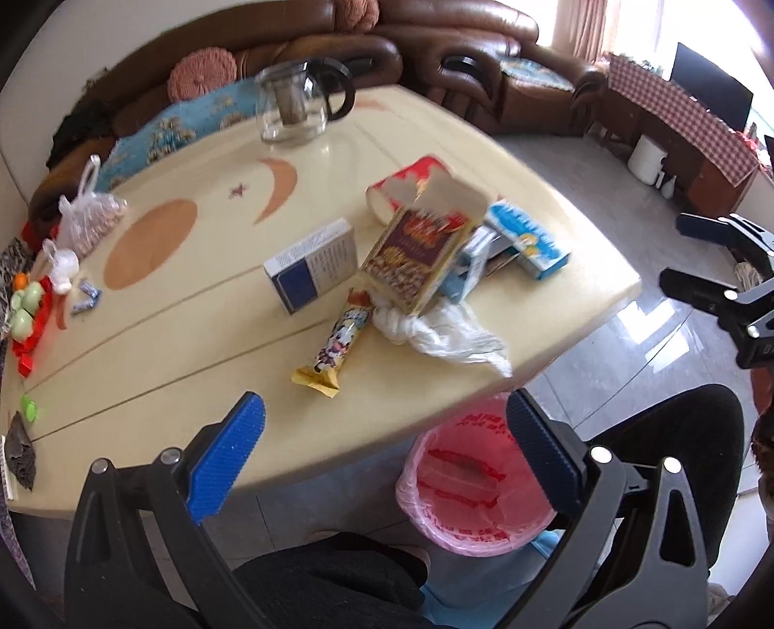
The real-world length of the brown snack box comes to approximately 4 inches.
Seen from the camera, the brown snack box lies at a depth of 9 inches.
Measured in 3D, the distance from the brown snack box near 409,261 to the white plastic bag near 450,333 is 3 inches.
